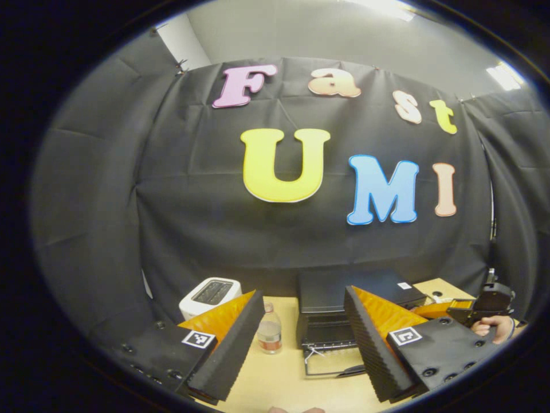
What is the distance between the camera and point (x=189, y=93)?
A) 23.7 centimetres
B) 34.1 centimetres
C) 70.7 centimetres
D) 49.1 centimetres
C
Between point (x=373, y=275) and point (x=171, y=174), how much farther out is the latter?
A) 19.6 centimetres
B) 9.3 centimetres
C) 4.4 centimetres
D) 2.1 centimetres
A
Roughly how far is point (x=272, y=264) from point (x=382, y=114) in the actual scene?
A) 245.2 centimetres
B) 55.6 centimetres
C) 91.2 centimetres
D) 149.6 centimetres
C
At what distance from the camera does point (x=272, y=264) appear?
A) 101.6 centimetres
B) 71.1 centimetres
B
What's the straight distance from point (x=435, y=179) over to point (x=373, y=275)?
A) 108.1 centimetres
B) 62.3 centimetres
B
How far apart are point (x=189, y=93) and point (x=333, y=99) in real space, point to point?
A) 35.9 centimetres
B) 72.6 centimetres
B
